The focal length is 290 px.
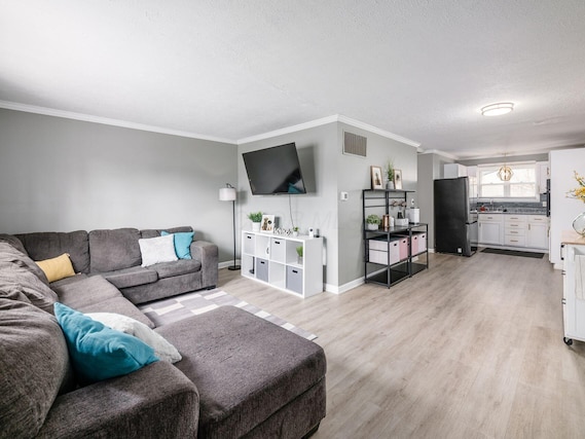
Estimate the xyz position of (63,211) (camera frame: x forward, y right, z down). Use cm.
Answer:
(376, -295, -11)

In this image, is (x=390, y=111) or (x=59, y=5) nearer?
(x=59, y=5)

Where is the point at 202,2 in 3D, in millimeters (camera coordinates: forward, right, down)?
(1654, -514, -1235)

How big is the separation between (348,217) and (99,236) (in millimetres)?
3289

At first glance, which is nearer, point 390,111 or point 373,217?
point 390,111

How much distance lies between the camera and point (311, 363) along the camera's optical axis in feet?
4.99

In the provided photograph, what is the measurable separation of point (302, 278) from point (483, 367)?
6.83ft

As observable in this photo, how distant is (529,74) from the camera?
2.60 metres

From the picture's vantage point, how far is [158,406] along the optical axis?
38.9 inches

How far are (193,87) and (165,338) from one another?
235 centimetres

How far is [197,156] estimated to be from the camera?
4.97 metres

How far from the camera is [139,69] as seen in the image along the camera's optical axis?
249 cm

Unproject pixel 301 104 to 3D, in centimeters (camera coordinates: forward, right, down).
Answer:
(339, 11, -135)

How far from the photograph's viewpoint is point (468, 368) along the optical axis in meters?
2.20

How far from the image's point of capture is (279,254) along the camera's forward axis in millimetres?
4136

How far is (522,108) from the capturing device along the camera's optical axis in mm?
3561

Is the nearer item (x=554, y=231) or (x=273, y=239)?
(x=273, y=239)

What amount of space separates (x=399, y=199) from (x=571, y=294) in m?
3.13

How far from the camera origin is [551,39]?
2023mm

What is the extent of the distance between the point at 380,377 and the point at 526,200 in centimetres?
743

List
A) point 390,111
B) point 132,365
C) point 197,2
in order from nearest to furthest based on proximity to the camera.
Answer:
1. point 132,365
2. point 197,2
3. point 390,111

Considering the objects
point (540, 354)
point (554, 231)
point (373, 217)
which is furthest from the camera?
point (554, 231)

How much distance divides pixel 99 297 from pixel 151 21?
87.2 inches
